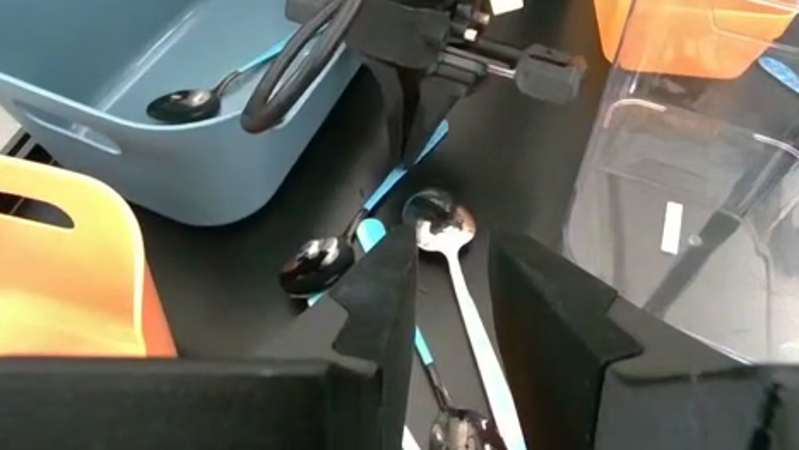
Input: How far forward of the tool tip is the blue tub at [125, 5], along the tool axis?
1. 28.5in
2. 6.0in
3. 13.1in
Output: 3
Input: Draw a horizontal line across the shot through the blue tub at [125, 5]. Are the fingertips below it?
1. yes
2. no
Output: 1
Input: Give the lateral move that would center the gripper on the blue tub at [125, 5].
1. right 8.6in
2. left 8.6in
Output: 2
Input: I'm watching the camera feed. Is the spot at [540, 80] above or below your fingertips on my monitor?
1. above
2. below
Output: 1
